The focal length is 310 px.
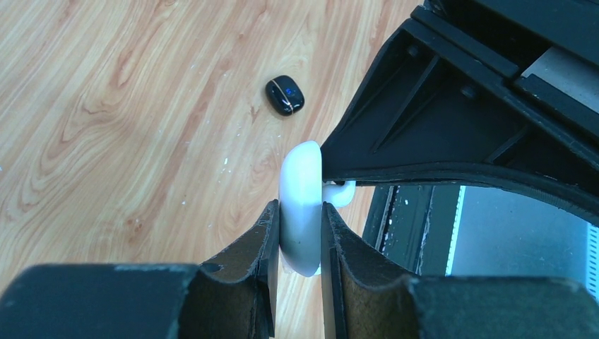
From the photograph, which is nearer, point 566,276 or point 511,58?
point 511,58

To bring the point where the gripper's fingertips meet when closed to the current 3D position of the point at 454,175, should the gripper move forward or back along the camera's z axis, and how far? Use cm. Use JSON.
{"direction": "back", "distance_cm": 4.2}

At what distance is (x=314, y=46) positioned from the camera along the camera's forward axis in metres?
0.460

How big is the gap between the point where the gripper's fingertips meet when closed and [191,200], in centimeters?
24.8

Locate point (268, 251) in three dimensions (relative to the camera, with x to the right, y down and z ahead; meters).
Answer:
(-0.011, 0.024, 0.091)

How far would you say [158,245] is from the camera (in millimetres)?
337

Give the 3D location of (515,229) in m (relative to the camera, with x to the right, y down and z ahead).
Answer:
(0.379, 0.102, 0.545)

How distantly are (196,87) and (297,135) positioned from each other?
0.471 ft

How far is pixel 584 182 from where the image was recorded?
0.086 m

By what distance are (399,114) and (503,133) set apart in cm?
3.7

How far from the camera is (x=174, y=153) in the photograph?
36.1cm

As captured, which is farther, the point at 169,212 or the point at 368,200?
the point at 368,200

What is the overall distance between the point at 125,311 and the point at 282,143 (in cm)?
38.6

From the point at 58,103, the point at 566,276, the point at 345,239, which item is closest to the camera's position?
the point at 345,239

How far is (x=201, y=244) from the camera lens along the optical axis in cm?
35.4

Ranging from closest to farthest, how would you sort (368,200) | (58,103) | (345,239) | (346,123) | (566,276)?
(345,239) → (346,123) → (58,103) → (368,200) → (566,276)

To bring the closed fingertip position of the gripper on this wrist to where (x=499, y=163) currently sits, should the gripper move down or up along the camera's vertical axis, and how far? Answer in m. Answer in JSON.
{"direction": "up", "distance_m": 0.020}

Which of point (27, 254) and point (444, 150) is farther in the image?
point (27, 254)

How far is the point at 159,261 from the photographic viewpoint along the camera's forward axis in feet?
1.099

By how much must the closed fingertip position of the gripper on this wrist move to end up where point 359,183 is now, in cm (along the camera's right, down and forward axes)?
(3.0, -1.2, 1.2)

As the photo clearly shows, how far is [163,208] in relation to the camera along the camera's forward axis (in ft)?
1.135

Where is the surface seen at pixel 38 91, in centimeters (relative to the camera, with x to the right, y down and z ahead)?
(-28.4, -8.6, 32.2)

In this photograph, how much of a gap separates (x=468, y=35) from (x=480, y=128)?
3.2 centimetres

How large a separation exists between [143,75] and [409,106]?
1.146 ft

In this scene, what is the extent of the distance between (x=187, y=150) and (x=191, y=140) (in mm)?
12

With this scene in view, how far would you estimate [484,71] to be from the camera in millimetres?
98

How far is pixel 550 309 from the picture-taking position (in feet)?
0.106
